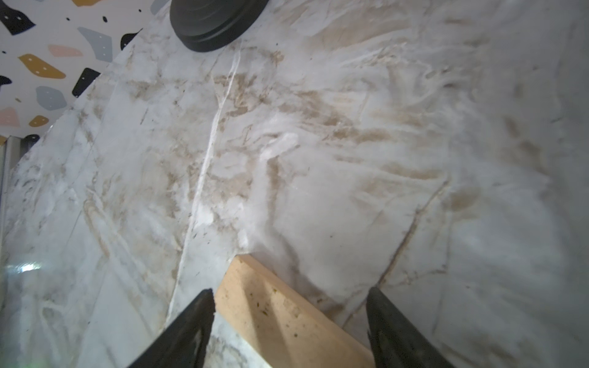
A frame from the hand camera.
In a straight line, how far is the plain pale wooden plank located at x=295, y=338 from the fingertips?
16 millimetres
